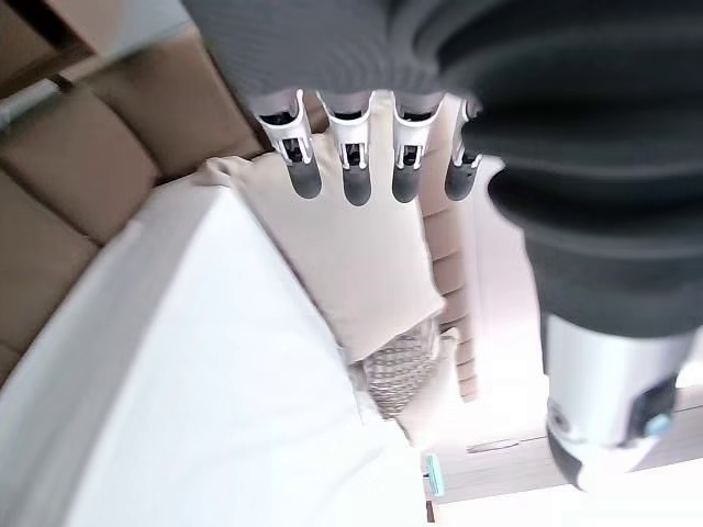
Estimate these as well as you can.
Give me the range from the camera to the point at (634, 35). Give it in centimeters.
4.6cm

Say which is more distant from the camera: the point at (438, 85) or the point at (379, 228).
the point at (379, 228)

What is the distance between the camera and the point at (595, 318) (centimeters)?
9.3cm

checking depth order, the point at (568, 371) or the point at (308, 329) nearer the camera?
the point at (568, 371)

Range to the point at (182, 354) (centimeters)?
39.2cm

